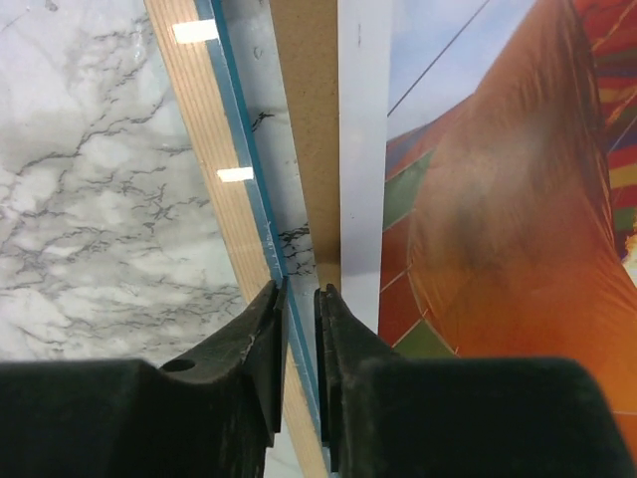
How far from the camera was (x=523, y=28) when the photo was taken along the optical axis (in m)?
0.113

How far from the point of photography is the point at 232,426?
0.055 metres

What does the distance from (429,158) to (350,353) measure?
8.3 centimetres

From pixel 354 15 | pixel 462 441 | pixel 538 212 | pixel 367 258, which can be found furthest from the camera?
pixel 367 258

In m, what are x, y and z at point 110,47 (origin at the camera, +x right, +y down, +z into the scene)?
(-0.076, -0.070, 0.139)

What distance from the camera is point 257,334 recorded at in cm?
9.2

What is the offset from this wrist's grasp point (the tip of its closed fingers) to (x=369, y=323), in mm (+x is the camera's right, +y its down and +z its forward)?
(28, 17, 28)

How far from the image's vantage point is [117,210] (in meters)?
0.174

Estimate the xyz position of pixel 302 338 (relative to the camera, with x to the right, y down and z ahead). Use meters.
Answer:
(-0.010, 0.048, 0.193)

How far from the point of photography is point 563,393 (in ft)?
0.109

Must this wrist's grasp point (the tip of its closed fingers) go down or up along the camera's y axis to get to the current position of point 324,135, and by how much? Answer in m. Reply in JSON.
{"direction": "up", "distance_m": 0.057}

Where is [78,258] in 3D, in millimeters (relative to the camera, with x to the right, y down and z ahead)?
(-122, 8, 194)

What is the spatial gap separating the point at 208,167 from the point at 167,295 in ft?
0.254

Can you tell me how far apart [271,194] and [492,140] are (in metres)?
0.084

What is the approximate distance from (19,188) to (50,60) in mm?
66

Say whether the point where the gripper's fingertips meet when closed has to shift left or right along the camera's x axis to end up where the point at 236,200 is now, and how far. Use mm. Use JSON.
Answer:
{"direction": "left", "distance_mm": 29}

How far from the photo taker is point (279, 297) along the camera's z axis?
0.126m

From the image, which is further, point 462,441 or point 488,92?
point 488,92

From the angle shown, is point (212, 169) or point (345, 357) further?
point (212, 169)

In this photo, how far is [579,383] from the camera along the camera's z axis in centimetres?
3.4

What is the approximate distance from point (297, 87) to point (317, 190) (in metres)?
0.038

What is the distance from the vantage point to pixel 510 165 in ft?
0.438

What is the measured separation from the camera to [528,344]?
0.554 feet

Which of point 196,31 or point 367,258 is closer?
point 196,31

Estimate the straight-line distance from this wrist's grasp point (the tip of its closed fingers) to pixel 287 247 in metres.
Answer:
0.028

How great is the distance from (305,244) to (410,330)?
0.202 ft

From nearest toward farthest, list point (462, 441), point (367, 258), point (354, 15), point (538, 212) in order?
point (462, 441) < point (354, 15) < point (538, 212) < point (367, 258)
